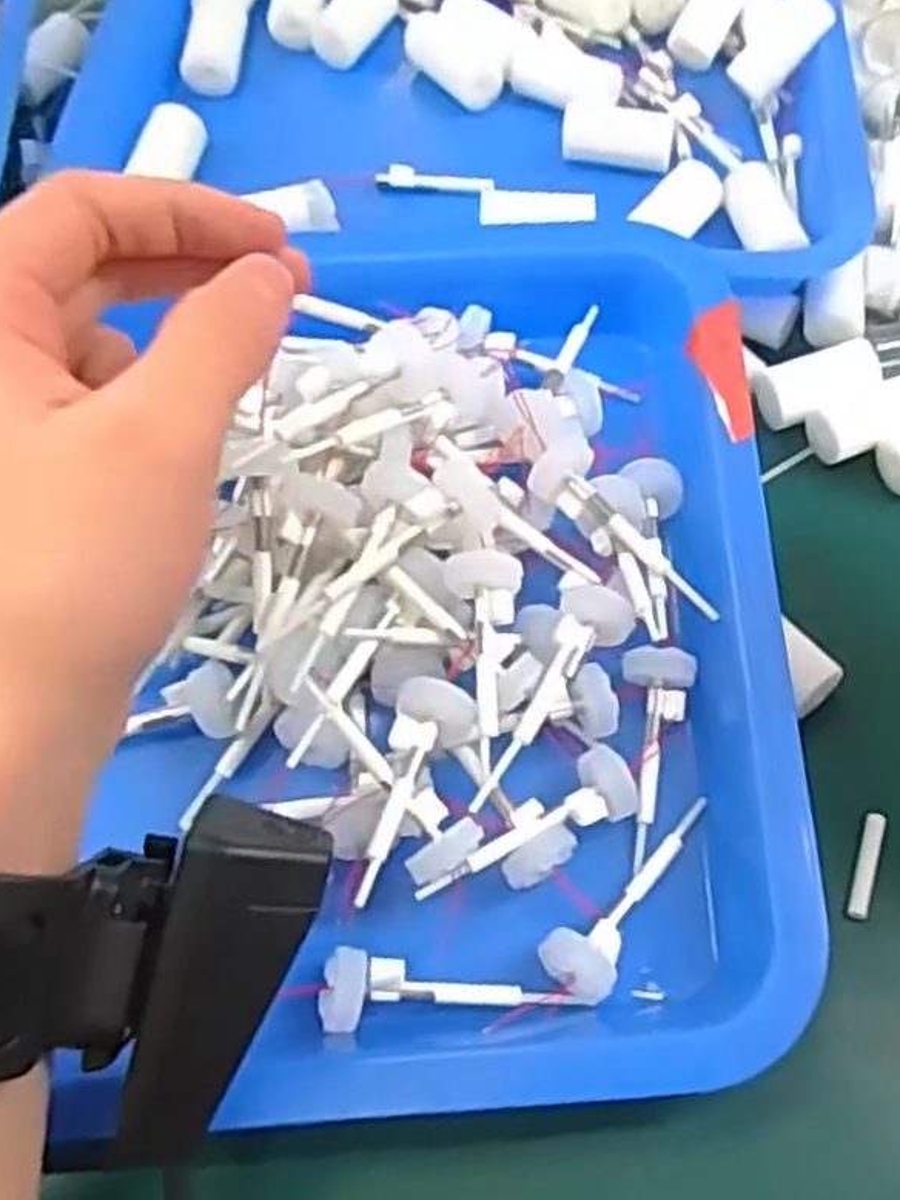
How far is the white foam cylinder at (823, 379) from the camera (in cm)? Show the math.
Edge pixels: (754, 400), (882, 369)
Actual size ≈ 4.6 cm
Apparent size = sqrt((882 - 754)^2 + (400 - 369)^2) = 132 px
Focal length ≈ 1090 px
Distance = focal length * actual size / apparent size = 1090 * 4.6 / 132 = 38.0 cm
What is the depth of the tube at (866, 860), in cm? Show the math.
Edge pixels: (877, 811), (854, 923)
Actual size ≈ 3.2 cm
Apparent size = sqrt((877 - 854)^2 + (923 - 811)^2) = 114 px
Distance = focal length * actual size / apparent size = 1090 * 3.2 / 114 = 30.6 cm
